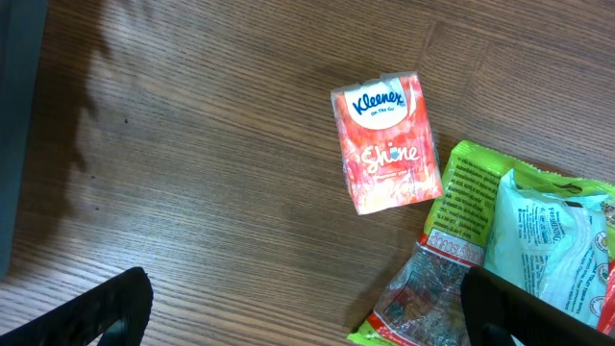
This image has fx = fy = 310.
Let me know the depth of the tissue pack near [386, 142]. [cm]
Seen from the camera, the tissue pack near [386, 142] lies at a depth of 17.6 cm.
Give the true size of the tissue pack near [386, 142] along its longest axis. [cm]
Measured end to end, the tissue pack near [386, 142] is approximately 7.4 cm.
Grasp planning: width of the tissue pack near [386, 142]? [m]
Measured across, the tissue pack near [386, 142] comes to 0.052 m.
